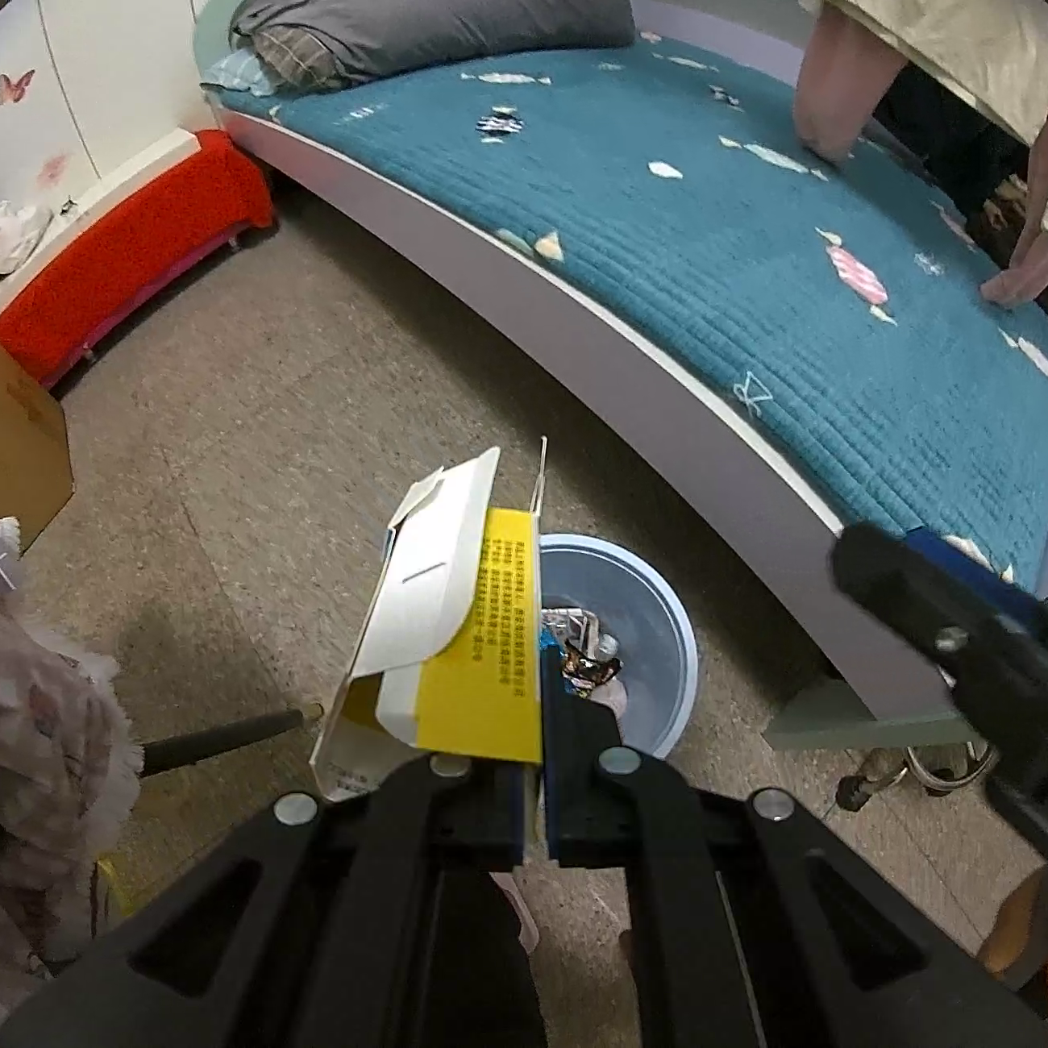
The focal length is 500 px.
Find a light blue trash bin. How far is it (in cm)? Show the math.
Position in the image: (671, 646)
Opposite edges: (570, 533), (685, 727)
Size in pixels = √((685 - 570)² + (727 - 533)²) = 226 px
Actual size ≈ 20.9 cm
Depth = focal length · actual size / size in pixels = 500 · 20.9 / 226 = 46.2 cm
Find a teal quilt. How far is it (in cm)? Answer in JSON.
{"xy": [764, 243], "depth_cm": 40.6}
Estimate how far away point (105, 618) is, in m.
0.674
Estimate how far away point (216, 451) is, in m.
0.800
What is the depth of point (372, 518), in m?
0.756
